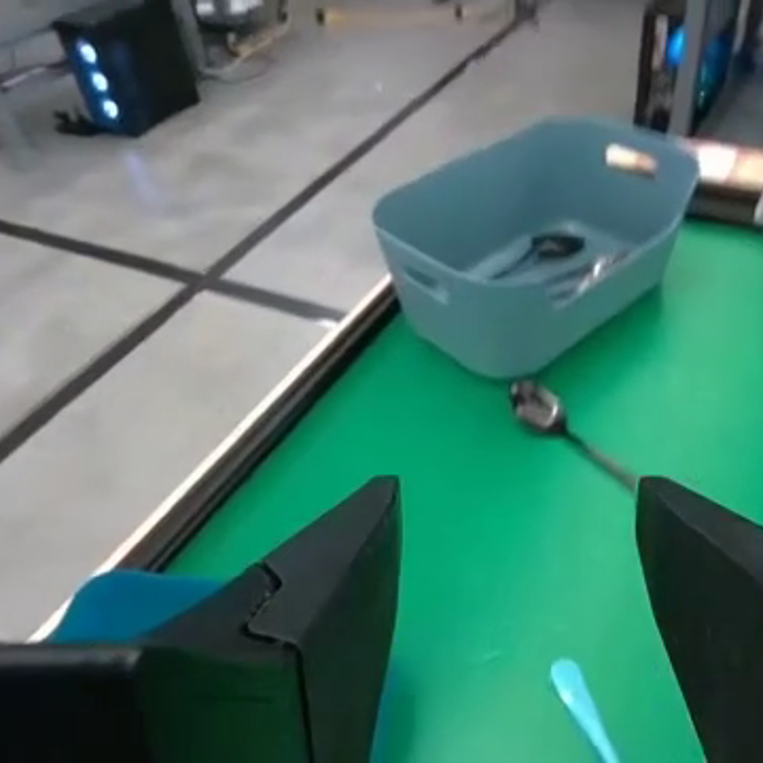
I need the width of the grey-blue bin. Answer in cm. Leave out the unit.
28.8
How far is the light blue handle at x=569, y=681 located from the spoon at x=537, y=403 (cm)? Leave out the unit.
21.2
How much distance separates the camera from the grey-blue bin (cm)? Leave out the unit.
70.0
